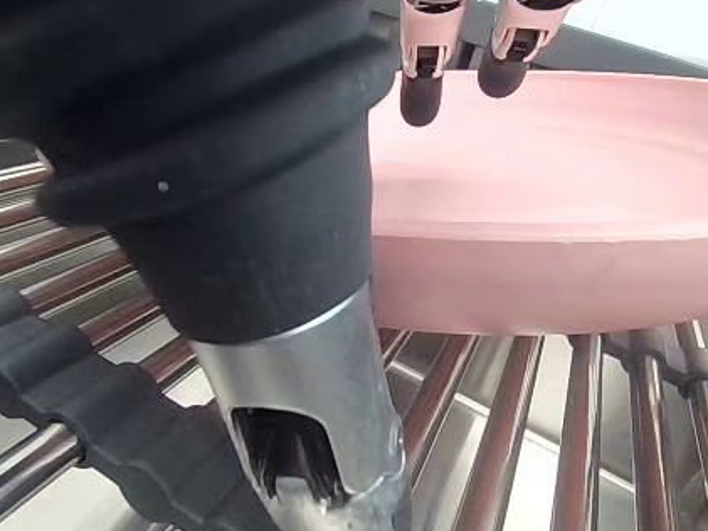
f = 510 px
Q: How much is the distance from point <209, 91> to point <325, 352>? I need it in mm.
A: approximately 31 mm
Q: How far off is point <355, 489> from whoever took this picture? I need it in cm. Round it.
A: approximately 7 cm
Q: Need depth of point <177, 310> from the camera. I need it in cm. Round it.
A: approximately 6 cm
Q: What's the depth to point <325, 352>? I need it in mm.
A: approximately 59 mm
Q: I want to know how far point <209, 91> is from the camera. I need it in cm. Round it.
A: approximately 4 cm
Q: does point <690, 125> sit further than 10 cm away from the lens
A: yes
